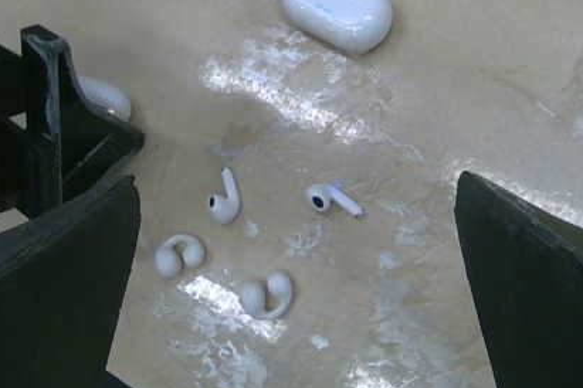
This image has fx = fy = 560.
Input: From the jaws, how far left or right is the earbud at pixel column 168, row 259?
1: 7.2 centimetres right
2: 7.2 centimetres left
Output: 2
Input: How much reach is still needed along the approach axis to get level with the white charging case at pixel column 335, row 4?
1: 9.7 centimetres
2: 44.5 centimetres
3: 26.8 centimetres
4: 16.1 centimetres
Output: 4
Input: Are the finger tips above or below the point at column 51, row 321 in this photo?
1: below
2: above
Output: 2
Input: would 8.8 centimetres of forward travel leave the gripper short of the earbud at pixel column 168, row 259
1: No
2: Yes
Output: 1
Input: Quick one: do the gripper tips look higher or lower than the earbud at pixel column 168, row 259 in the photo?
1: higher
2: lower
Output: 1
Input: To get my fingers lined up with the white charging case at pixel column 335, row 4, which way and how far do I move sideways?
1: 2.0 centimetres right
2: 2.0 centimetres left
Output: 1
